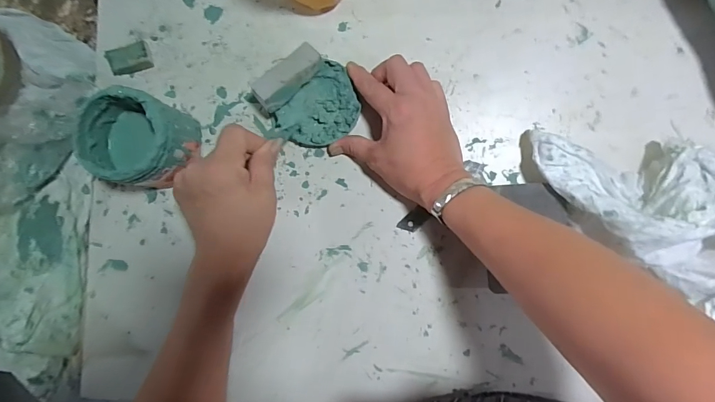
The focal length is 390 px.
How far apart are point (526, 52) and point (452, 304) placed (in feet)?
0.84

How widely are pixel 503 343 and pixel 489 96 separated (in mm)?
241

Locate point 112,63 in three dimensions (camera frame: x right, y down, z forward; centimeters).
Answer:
(-25.1, -14.1, 40.2)

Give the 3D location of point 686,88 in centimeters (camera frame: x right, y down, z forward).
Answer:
(30.6, -10.5, 36.5)

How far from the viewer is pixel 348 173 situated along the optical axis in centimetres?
39.2

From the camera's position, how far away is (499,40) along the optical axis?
0.38 meters

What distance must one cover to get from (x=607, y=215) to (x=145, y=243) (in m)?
0.43

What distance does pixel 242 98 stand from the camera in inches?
15.78

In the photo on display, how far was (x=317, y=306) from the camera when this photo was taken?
39.9 cm

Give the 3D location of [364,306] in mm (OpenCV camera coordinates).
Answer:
(7, 106, 394)

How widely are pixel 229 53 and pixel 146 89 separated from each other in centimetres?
9.3

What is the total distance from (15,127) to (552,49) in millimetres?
578

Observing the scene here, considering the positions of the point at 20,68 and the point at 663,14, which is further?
the point at 20,68

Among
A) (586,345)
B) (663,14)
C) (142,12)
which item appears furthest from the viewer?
(142,12)

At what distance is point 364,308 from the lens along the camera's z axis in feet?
1.29

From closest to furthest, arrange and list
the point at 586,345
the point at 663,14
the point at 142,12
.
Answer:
the point at 586,345 < the point at 663,14 < the point at 142,12

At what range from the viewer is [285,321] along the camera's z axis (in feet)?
1.31

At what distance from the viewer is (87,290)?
0.41 metres

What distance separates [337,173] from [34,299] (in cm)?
32.4

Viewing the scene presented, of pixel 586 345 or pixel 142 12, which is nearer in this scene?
pixel 586 345

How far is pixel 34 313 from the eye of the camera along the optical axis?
1.245 feet

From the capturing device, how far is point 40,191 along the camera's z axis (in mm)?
424

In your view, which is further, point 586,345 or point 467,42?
point 467,42
